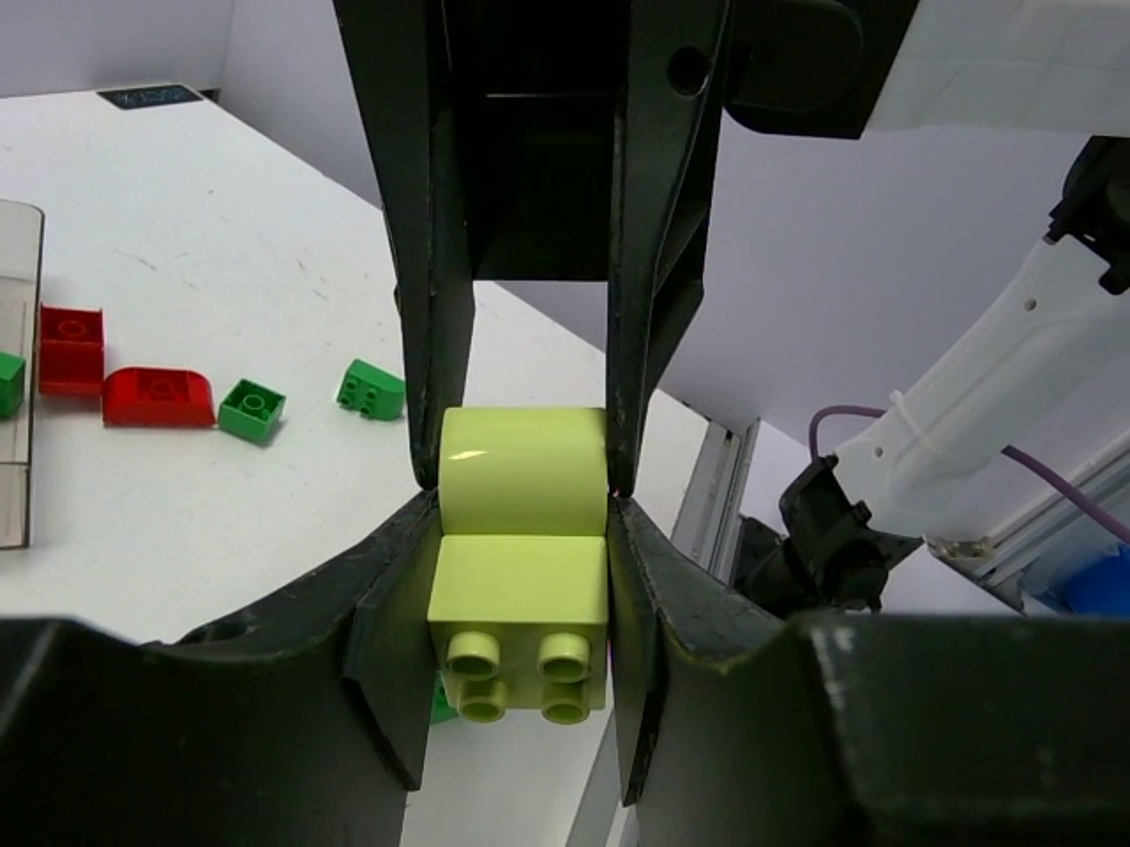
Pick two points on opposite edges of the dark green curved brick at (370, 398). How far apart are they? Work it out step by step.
Real span ≈ 3.8 cm
Edges: (362, 416), (384, 371)
Span in pixels = √((384 - 362)² + (416 - 371)²) = 50 px
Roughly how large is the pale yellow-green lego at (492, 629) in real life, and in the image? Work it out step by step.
Real span ≈ 3.0 cm
Edges: (431, 629), (606, 629)
Span in pixels = 606 - 431 = 175 px
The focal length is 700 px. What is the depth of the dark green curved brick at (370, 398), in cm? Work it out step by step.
Depth = focal length × real span / span in pixels = 700 × 3.8 / 50 = 53.2 cm
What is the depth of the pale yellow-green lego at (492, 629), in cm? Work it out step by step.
Depth = focal length × real span / span in pixels = 700 × 3.0 / 175 = 12.0 cm
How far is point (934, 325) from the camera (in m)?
0.679
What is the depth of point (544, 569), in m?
0.124
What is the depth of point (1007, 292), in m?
0.383
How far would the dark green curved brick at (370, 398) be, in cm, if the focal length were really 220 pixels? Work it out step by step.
Depth = focal length × real span / span in pixels = 220 × 3.8 / 50 = 16.7 cm
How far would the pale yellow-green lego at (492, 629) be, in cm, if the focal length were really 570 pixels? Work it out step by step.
Depth = focal length × real span / span in pixels = 570 × 3.0 / 175 = 9.8 cm
